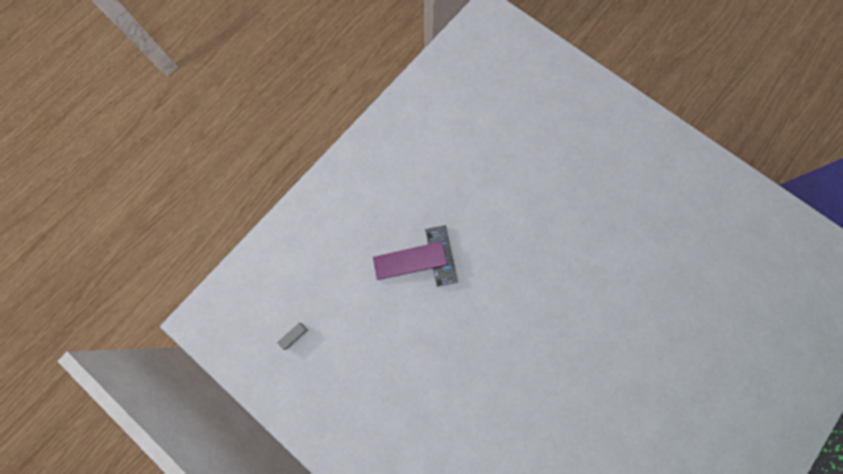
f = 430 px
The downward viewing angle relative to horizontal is 77°.
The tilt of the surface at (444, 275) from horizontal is 1°.
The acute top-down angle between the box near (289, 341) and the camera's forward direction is 47°.
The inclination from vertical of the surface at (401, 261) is 81°.
